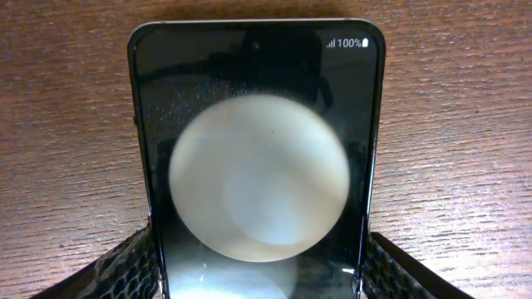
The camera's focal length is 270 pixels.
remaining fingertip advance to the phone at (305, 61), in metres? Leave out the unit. 0.007
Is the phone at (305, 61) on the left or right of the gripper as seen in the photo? right
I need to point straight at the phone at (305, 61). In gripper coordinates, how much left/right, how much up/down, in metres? 0.012 right, 0.062 up
